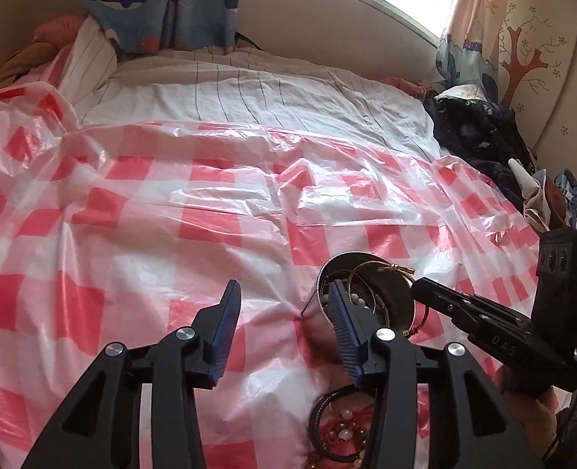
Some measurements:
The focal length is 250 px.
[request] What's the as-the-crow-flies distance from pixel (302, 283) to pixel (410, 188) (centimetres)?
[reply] Straight line: 30.9 centimetres.
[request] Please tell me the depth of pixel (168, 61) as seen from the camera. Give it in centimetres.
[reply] Roughly 48.5 centimetres from the viewpoint.
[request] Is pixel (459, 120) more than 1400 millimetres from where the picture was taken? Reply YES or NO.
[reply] NO.
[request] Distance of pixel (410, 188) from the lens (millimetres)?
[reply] That's 420 millimetres.
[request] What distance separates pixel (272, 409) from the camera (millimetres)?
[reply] I'd estimate 142 millimetres.
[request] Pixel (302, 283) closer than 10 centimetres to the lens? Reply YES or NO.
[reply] NO.
